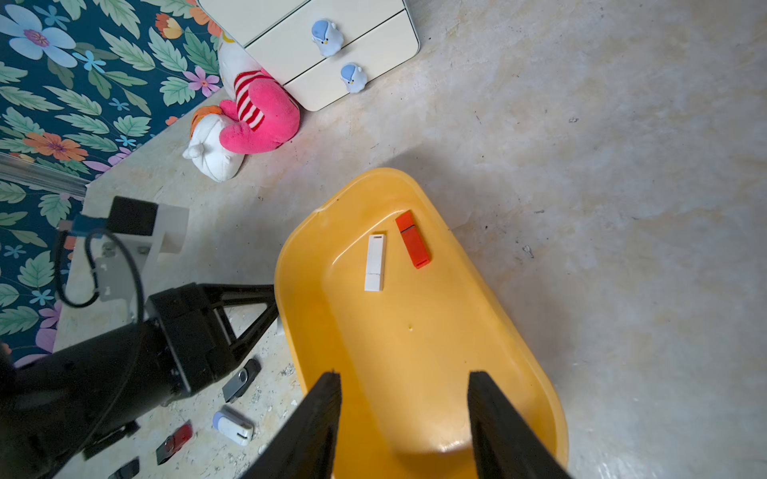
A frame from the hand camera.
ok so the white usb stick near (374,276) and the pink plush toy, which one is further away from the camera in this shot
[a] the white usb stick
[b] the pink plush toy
b
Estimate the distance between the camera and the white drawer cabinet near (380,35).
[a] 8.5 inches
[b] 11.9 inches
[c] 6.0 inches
b
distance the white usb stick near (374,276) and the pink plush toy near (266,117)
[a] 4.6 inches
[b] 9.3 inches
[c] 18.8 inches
b
